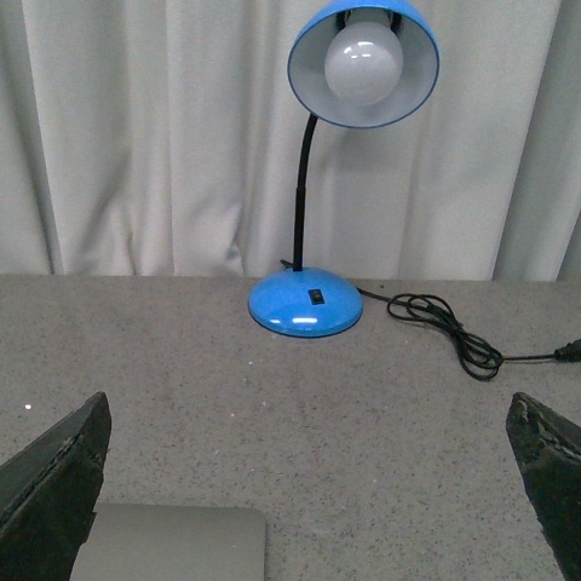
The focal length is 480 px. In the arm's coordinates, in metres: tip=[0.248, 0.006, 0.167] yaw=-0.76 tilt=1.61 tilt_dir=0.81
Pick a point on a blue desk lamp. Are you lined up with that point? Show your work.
Blue desk lamp: pixel (364, 57)
Where the gripper would land if it went straight down: below the image
Gap right in the image ≈ 0.070 m
Gap up in the image ≈ 0.323 m
Image right, in the arm's axes = (cos(yaw), sin(yaw)) = (cos(-0.76), sin(-0.76)) = (0.725, -0.689)
Image up, in the arm's axes = (-sin(yaw), cos(yaw)) = (0.689, 0.725)
Move = gap right × image right + gap up × image up = 0.070 × (0.725, -0.689) + 0.323 × (0.689, 0.725) = (0.273, 0.186) m
Goal = tip + move = (0.248, 0.006) + (0.273, 0.186) = (0.521, 0.192) m
Distance to move = √(0.273² + 0.186²) = 0.330 m
Lined up (within 0.02 m)? 0.330 ≥ 0.02, so no
